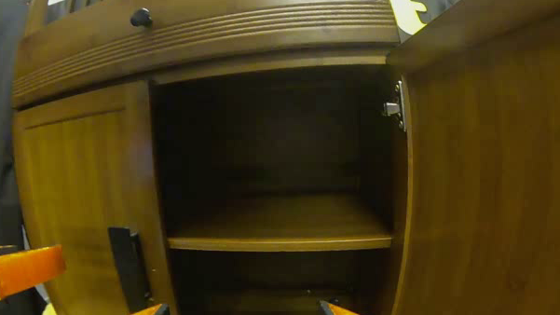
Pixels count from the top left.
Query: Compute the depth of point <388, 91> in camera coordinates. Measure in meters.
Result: 0.326 meters.
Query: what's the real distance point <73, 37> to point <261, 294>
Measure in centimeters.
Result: 70.7 centimeters.
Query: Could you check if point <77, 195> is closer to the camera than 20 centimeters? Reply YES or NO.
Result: NO.
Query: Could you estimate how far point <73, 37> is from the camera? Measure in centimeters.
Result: 32.0 centimeters.
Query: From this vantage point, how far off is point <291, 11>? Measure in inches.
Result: 11.8 inches.
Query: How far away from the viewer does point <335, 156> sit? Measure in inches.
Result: 26.1 inches.
